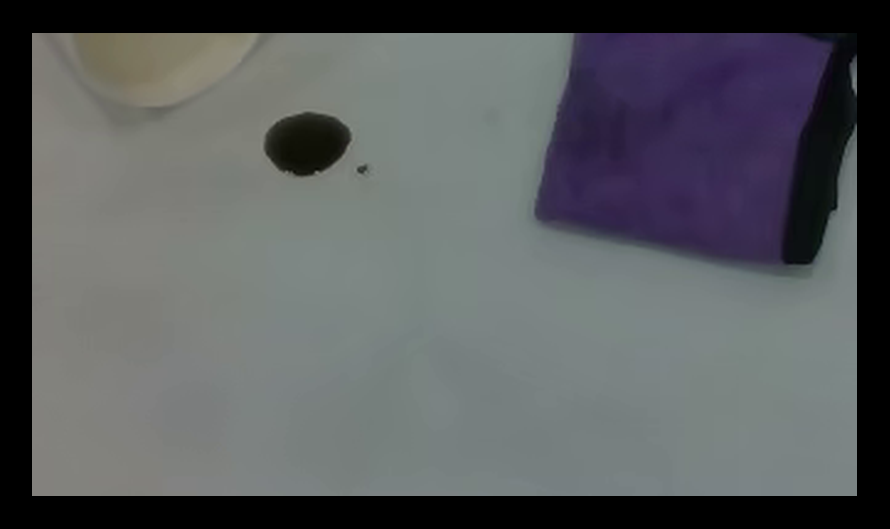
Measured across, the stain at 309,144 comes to 3 centimetres.
